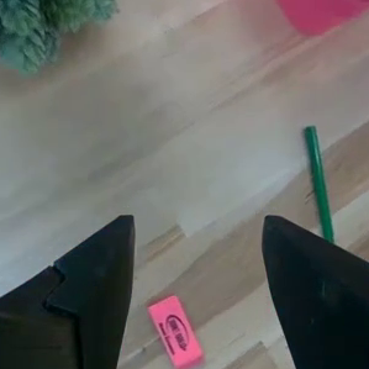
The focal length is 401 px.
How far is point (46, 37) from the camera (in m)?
0.210
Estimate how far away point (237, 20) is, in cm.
30.1
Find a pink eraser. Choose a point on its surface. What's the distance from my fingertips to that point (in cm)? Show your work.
Where the fingertips would meet: pixel (206, 236), depth ≈ 11.0 cm
Pink eraser: pixel (176, 332), depth ≈ 26.7 cm
Ahead = object depth - fingertip depth = 26.7 - 11.0 = 15.7 cm
Right of the fingertips ≈ -0.6 cm
Down from the fingertips ≈ 9.2 cm
Total distance = √(ahead² + right² + down²) = √(15.7² + (-0.6)² + 9.2²) = 18.2 cm
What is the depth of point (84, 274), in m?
0.071
